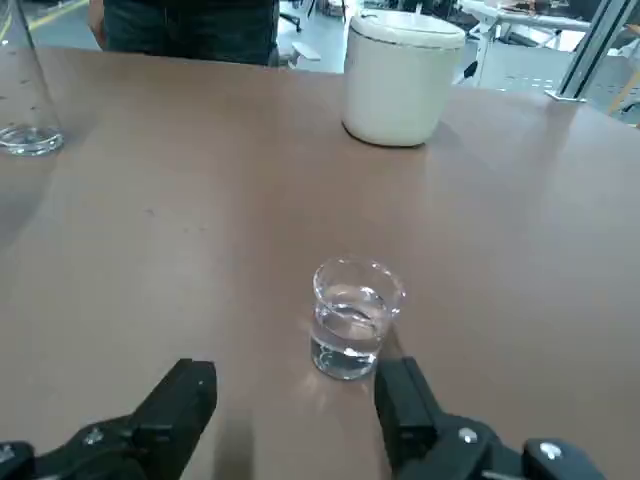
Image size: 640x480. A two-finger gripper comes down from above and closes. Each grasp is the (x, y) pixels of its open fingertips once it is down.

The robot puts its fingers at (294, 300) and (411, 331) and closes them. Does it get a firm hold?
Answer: Yes

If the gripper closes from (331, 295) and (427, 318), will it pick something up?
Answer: No

